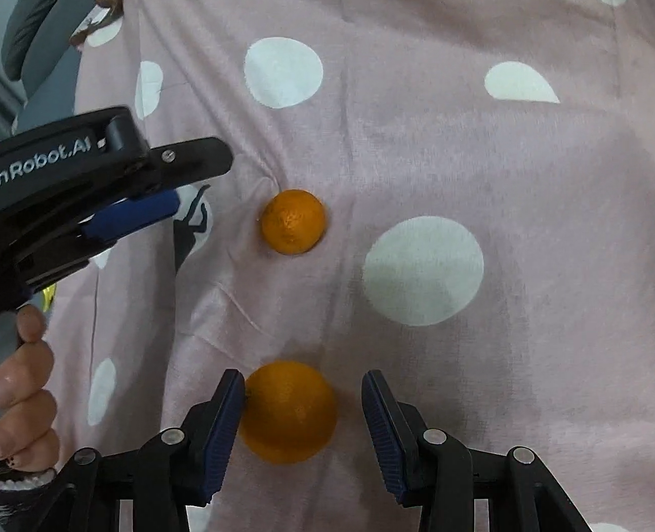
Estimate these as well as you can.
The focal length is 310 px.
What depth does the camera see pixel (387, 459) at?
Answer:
Looks like 7.7 centimeters.
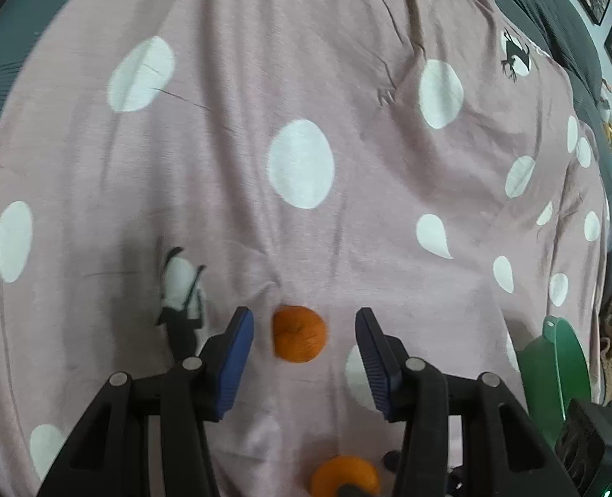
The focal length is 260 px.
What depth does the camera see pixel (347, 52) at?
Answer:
Looks like 18.3 centimeters.
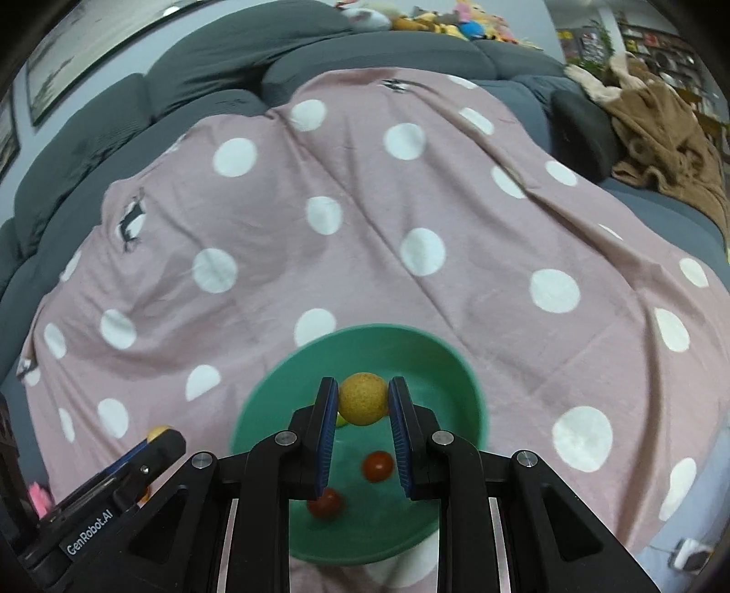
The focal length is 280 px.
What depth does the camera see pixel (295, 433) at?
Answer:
Looks like 8.0 centimeters.
